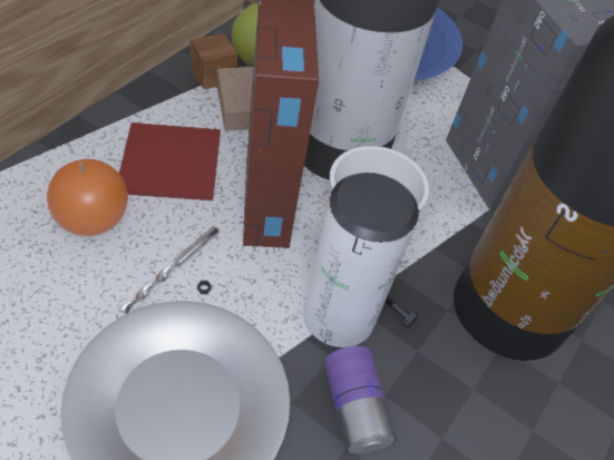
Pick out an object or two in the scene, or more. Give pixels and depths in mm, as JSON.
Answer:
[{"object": "bolt", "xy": [402, 312], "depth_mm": 479}, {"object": "tile", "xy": [171, 162], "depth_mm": 548}, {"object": "box", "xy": [524, 72], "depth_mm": 490}, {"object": "block", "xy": [211, 58], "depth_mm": 596}]

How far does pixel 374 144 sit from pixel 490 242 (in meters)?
0.141

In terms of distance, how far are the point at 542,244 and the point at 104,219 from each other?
300 mm

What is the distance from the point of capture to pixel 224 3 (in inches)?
48.38

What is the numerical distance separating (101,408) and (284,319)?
141mm

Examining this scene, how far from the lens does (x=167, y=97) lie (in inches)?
23.98

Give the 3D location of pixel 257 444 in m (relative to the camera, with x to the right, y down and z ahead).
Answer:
(-0.031, 0.134, 0.402)

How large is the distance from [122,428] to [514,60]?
387 millimetres

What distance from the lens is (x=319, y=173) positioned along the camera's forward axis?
0.564 meters

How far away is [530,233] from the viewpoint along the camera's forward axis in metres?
0.395

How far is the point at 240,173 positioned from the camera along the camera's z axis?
21.97 inches

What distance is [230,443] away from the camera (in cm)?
40.7

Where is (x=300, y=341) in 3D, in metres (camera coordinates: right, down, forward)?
(-0.005, 0.080, 0.465)

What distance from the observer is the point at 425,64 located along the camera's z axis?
0.673m

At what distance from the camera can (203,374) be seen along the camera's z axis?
43.5 cm
